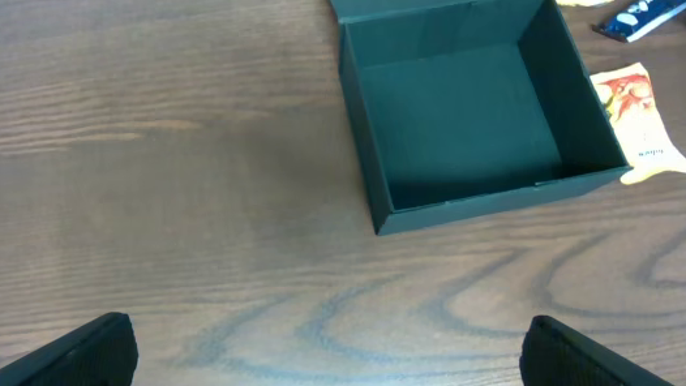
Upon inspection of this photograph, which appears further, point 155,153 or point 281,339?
point 155,153

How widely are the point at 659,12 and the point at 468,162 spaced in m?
0.269

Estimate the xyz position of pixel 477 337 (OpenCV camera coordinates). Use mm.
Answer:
(117, 126, 375)

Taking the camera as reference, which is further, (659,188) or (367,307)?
(659,188)

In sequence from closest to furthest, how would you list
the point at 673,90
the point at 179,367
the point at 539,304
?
the point at 179,367 < the point at 539,304 < the point at 673,90

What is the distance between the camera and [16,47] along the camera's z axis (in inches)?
17.57

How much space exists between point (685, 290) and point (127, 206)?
0.521 m

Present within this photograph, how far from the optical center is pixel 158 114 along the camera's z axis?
1.402 ft

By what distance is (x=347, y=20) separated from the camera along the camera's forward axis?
1.217ft

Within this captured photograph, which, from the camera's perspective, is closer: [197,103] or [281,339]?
[281,339]

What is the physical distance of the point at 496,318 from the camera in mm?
380

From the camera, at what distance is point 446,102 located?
0.438m

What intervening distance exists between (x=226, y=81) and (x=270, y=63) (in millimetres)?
51

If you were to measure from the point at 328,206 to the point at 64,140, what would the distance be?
0.278 m

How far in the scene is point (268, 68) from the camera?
17.58 inches

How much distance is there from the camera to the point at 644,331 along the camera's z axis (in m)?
0.380

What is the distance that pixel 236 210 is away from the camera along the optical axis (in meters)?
0.401

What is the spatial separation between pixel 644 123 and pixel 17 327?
0.607 m

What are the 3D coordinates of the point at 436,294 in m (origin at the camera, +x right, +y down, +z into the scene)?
(0.083, 0.090, 0.384)

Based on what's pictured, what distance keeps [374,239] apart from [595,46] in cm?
32.4

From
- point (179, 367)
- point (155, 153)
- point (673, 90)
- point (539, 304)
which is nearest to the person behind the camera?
point (179, 367)

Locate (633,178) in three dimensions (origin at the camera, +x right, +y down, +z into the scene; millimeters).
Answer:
(269, -14, 401)

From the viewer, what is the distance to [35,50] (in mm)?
446
